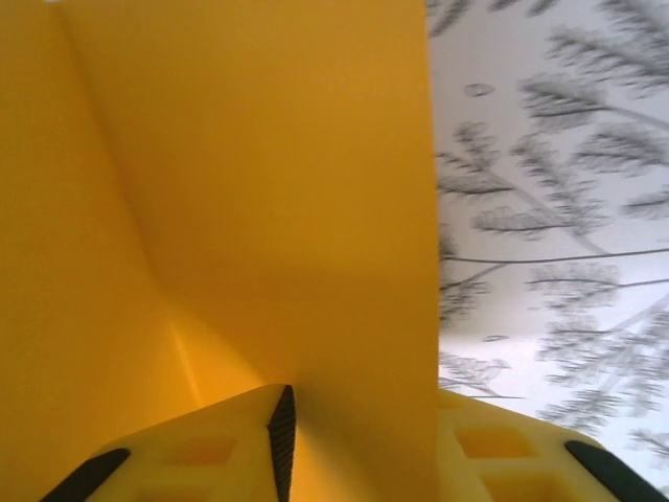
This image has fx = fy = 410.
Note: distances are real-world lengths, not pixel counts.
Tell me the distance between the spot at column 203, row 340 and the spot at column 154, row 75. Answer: 0.065 meters
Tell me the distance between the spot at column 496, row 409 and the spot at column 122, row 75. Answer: 0.106 meters
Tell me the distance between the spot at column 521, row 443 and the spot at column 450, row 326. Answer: 0.043 meters
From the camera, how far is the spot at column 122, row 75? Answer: 0.092 meters
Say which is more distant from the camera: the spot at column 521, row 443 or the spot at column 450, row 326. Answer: the spot at column 450, row 326
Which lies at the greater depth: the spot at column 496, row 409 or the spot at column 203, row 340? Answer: the spot at column 203, row 340
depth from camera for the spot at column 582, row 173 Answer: 0.086 meters
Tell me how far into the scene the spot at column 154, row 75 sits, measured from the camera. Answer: 0.090 meters
